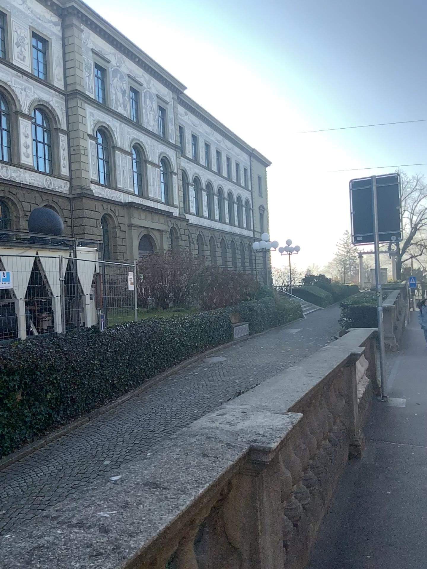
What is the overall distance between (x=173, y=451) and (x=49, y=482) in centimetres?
42

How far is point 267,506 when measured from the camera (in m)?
2.00

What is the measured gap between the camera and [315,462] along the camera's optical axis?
354cm

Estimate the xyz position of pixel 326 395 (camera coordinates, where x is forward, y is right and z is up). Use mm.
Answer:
(4047, 981, -1008)

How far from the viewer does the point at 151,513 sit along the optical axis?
119cm

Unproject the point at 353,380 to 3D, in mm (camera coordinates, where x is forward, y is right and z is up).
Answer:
(4855, 1452, -1048)

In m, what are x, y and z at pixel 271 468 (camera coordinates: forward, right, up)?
(1.98, 0.25, -0.80)

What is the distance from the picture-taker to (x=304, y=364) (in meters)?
3.62

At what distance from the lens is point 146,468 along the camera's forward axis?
147cm

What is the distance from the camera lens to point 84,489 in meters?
1.32

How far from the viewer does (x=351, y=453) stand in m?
4.66

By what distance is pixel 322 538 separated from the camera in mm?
3109

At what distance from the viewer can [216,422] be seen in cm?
200

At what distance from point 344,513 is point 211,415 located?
78.5 inches
